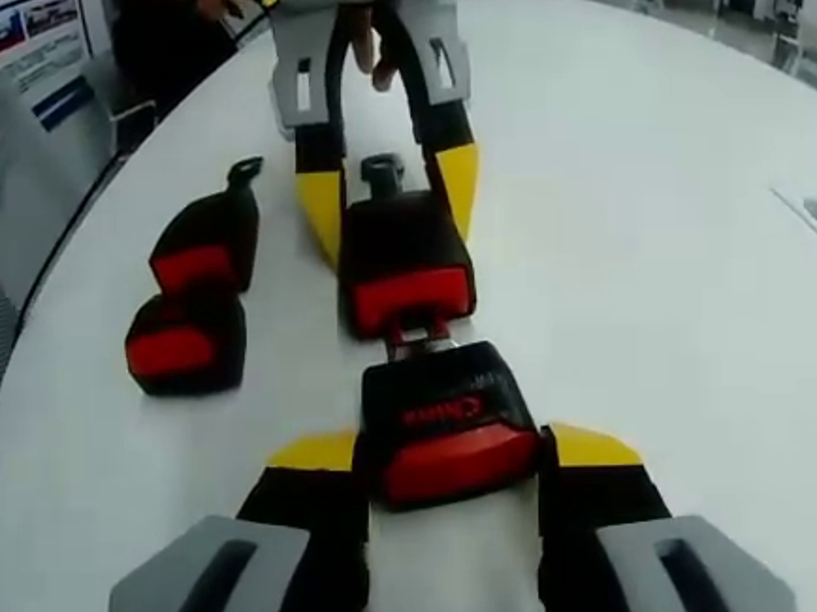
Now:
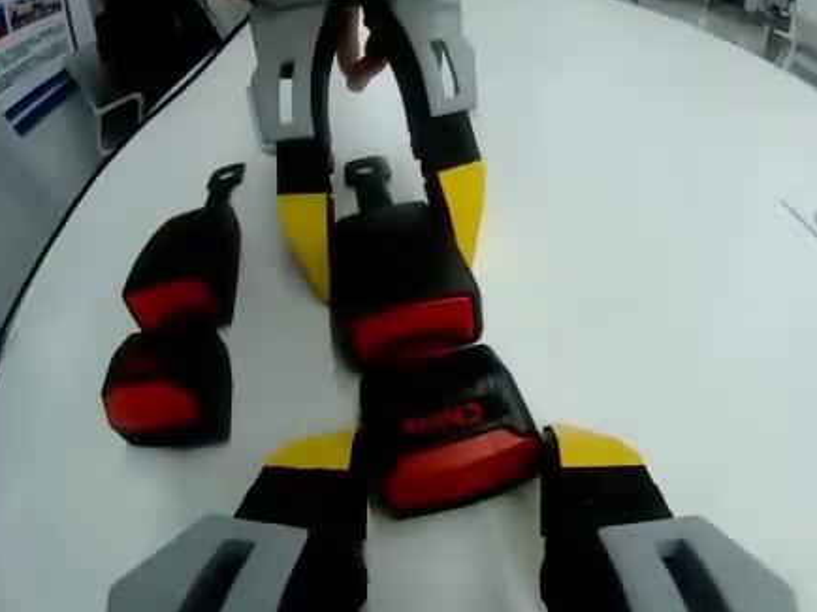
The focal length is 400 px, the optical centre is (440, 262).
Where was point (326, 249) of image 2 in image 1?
[339, 226]
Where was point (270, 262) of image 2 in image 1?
[287, 246]
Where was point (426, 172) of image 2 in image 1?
[426, 155]
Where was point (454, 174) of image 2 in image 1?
[450, 155]
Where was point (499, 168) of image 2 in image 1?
[500, 160]
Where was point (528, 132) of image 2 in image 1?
[528, 129]
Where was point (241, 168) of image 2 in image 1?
[260, 161]
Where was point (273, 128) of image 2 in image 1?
[292, 115]
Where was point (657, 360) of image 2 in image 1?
[643, 324]
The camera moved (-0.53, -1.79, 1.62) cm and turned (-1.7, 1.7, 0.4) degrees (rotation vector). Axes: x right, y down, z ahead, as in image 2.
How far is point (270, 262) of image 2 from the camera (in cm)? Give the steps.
In image 1: (287, 246)
Lens distortion: too large to triangulate
Estimated depth ≈ 18.6 cm
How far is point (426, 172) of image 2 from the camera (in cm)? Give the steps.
In image 1: (426, 155)
Lens distortion: small
Corrected for the turn = (426, 155) rotated by (1.7, -1.7, -0.4) degrees = (413, 142)
Shift in y = 142 - 172 = -30 px
Pixels from centre = 142 - 262 = -120 px
Depth = (focal length * move down - pixels from centre * move ahead) / shift = (400 * (-1.79) - (-120) * 1.62) / (-30) = (-716 - (-194.4)) / (-30) = -521.6 / (-30) = 17.4 cm
